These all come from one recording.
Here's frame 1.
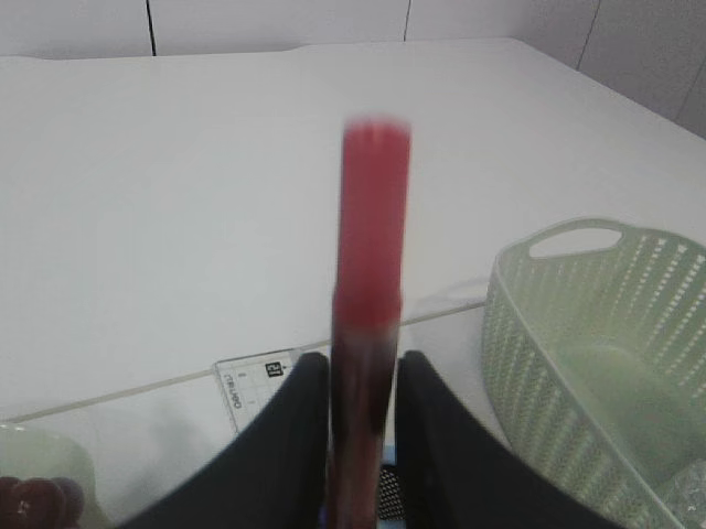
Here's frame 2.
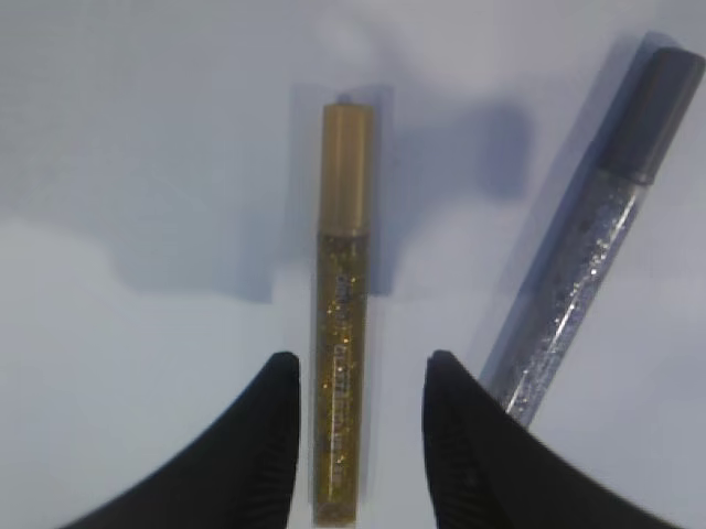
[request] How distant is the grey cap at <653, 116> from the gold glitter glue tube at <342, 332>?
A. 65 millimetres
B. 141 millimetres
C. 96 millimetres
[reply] C
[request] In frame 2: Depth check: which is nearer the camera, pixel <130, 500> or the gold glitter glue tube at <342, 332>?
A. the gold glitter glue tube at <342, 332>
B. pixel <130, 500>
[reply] B
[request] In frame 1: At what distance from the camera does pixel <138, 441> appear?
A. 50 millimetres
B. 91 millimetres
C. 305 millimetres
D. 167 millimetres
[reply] C
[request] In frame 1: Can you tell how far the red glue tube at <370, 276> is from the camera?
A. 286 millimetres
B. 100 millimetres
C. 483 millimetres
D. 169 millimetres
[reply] B
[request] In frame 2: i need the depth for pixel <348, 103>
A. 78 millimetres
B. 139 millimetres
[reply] B
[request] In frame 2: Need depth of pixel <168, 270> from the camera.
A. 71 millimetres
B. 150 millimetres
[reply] B
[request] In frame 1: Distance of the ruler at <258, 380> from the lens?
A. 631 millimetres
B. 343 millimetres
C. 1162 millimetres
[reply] B
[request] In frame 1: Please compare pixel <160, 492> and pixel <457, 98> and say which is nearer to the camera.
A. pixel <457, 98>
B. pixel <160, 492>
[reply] B
